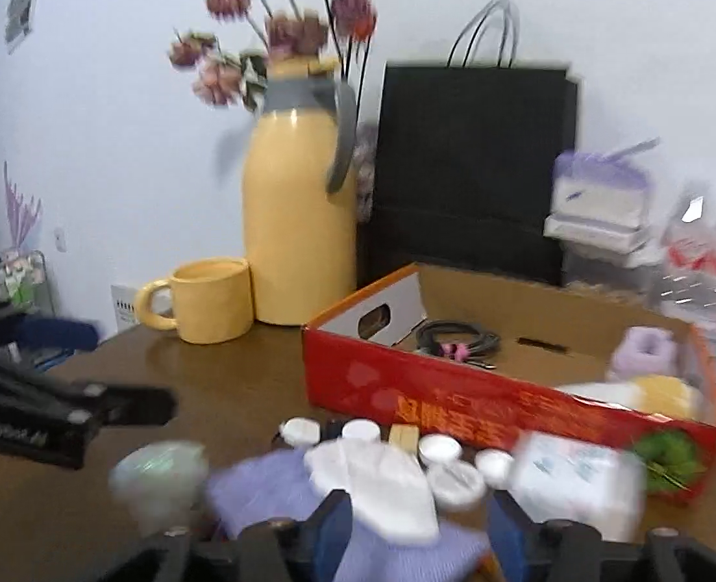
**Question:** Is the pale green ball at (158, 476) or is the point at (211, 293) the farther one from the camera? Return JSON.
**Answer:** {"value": "point at (211, 293)"}

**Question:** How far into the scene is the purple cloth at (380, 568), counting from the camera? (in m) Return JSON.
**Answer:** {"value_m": 0.20}

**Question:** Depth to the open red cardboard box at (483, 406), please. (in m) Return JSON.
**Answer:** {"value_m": 0.32}

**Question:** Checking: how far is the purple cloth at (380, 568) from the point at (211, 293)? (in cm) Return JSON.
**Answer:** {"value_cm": 38}

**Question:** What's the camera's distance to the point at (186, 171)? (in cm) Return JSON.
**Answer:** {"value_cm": 102}

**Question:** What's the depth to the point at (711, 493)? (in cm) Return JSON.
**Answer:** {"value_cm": 27}

